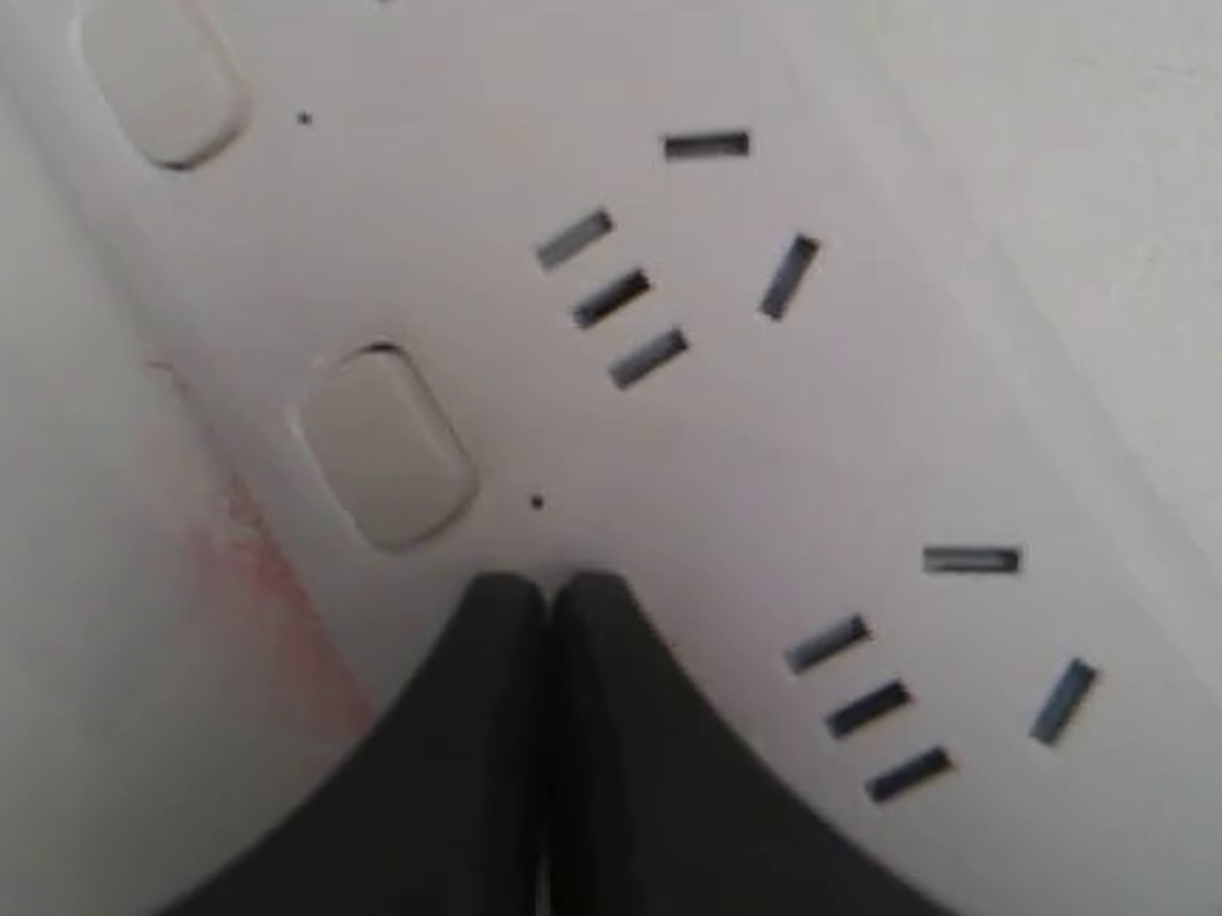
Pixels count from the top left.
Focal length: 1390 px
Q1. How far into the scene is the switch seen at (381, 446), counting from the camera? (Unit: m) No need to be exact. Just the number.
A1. 0.13

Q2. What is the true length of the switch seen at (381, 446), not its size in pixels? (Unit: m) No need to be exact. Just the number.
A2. 0.02

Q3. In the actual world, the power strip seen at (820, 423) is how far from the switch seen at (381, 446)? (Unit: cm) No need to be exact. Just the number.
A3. 4

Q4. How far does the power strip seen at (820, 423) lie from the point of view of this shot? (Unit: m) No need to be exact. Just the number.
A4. 0.12

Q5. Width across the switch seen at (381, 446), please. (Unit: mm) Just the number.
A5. 13

